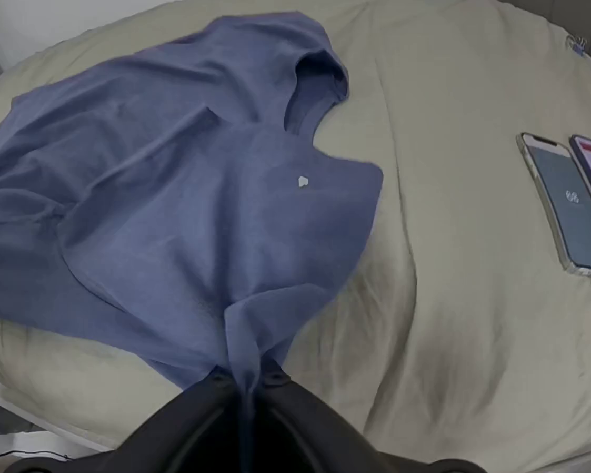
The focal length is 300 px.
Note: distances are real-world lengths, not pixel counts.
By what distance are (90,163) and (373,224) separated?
0.254 m

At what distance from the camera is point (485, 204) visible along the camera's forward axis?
192 millimetres

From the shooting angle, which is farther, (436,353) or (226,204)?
(226,204)

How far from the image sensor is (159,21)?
22.29 inches

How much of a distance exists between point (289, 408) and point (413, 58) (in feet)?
1.263

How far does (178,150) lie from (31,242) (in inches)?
6.04

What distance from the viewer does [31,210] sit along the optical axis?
7.87 inches

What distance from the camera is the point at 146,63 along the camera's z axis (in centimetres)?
31.6

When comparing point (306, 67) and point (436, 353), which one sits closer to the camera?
point (436, 353)

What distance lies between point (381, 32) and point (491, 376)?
43.1cm

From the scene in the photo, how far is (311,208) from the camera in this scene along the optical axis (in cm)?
17.5

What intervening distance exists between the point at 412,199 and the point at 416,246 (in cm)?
3.7

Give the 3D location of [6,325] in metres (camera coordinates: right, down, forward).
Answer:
(-0.234, 0.076, 0.158)

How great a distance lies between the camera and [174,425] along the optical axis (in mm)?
62

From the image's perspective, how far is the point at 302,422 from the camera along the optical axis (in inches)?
2.67

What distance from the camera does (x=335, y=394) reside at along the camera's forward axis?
136mm

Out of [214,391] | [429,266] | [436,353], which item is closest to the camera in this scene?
[214,391]

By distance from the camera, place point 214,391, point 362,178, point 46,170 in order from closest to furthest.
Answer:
point 214,391 < point 362,178 < point 46,170

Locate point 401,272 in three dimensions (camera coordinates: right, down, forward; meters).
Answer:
(0.062, 0.021, 0.168)

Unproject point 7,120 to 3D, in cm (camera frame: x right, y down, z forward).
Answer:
(-51.8, -22.0, 34.0)

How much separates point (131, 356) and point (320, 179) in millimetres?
165

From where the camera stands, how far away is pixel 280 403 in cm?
7.6

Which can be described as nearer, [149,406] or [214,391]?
[214,391]
